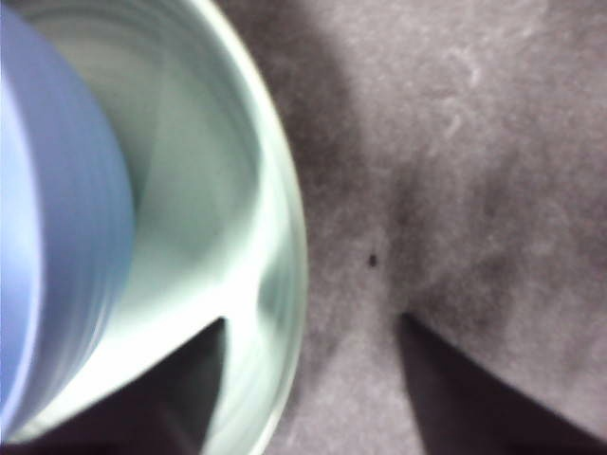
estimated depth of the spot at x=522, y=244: 11.2 centimetres.
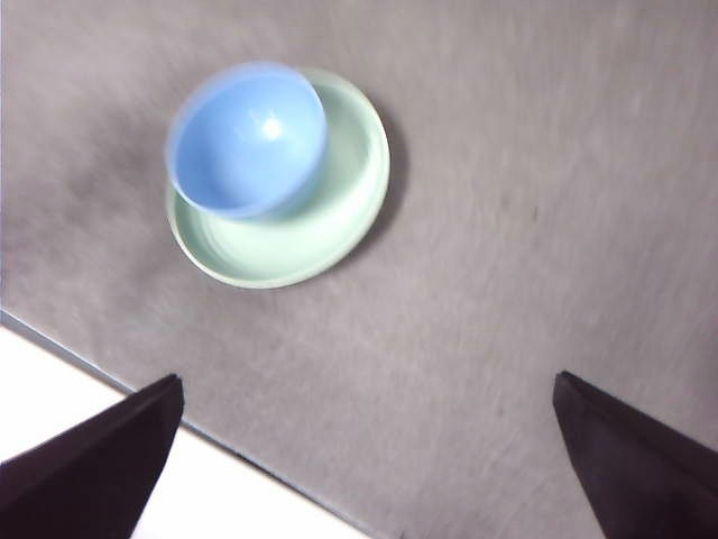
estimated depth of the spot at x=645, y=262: 35.8 centimetres.
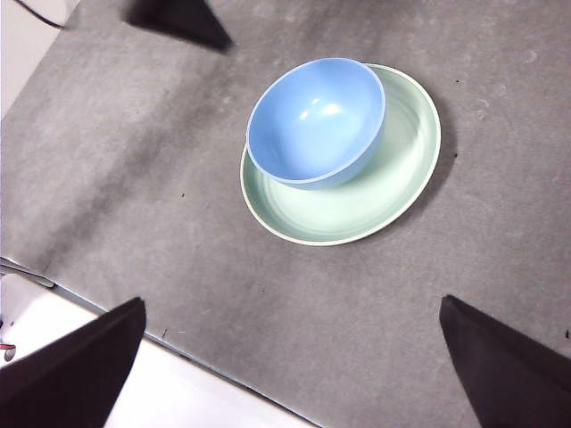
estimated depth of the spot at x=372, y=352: 32.3 centimetres.
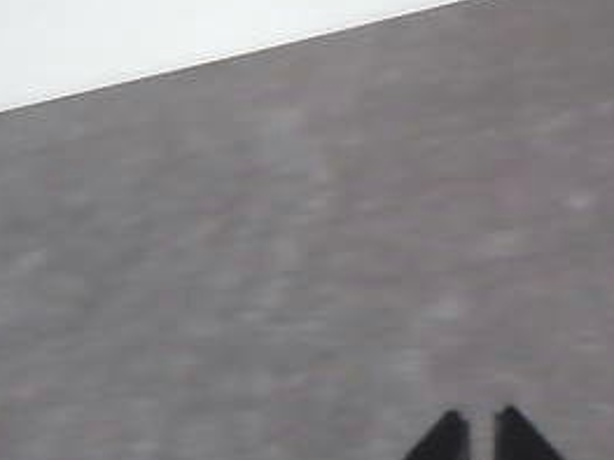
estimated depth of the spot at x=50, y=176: 74.1 centimetres.
